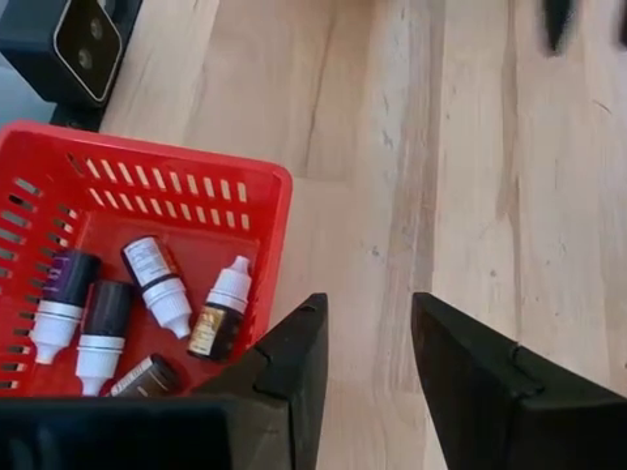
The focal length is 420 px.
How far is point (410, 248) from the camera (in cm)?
21.9
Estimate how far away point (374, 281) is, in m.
0.21
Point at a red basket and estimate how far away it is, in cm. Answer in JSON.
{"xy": [77, 189], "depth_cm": 18.9}
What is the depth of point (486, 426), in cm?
6.6
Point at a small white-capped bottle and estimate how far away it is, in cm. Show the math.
Position in the image: (213, 337)
Opposite edges: (205, 358), (244, 257)
Span in pixels = √((244 − 205)² + (358 − 257)²) = 108 px
True span ≈ 4.6 cm
Distance = focal length × true span ÷ span in pixels = 420 × 4.6 ÷ 108 = 17.9 cm
